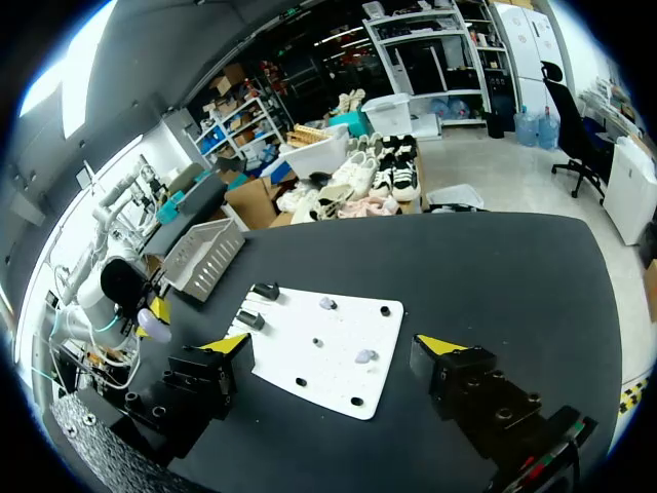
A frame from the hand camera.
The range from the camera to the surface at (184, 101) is 117.5 in.
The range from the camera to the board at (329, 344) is 10.9 in.
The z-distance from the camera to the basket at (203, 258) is 18.5 in.
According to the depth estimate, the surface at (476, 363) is 2.3 in from the camera.
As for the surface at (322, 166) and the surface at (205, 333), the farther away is the surface at (322, 166).
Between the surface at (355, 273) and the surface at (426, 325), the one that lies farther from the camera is the surface at (355, 273).
